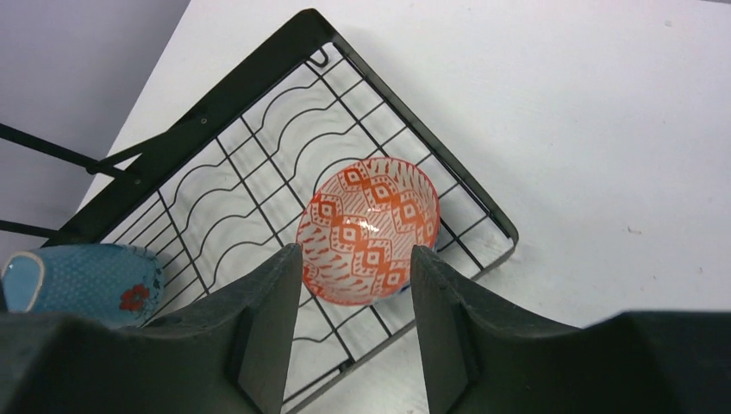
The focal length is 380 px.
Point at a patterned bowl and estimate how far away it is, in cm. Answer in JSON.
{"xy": [371, 211], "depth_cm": 28.9}
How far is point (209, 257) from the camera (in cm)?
37.8
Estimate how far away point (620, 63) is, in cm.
31.4
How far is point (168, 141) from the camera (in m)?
0.38
